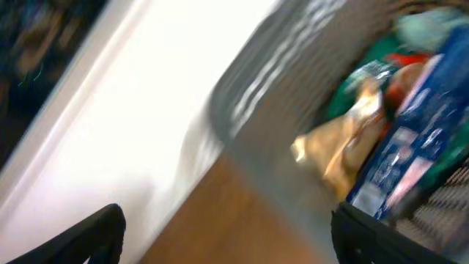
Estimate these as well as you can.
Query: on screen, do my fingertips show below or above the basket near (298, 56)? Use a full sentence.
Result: In the camera image, the fingertips are below the basket near (298, 56).
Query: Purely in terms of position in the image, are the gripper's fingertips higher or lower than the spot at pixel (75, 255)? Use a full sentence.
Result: In the image, the gripper's fingertips appear higher than the spot at pixel (75, 255).
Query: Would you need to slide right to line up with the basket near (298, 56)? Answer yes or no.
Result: yes
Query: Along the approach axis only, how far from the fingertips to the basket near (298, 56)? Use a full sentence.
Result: Along the gripper's pointing direction, the basket near (298, 56) lies ahead of the fingertips by 0.327m.
